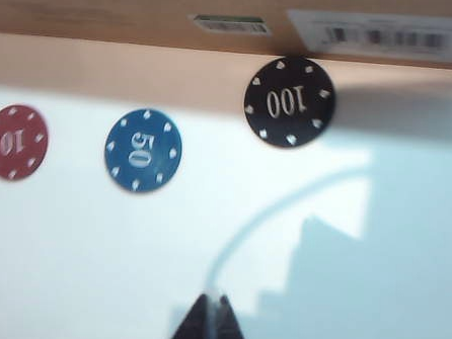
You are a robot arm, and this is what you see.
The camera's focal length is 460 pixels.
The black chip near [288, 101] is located 10.4 cm from the end effector's fingertips.
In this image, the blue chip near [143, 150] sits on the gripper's left.
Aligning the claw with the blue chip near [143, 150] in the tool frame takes 4.4 cm left and 3.8 cm down.
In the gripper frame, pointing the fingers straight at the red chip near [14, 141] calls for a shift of 11.3 cm left and 4.8 cm down.
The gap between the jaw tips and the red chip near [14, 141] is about 17.5 cm.
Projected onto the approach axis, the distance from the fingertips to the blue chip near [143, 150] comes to 10.4 cm.
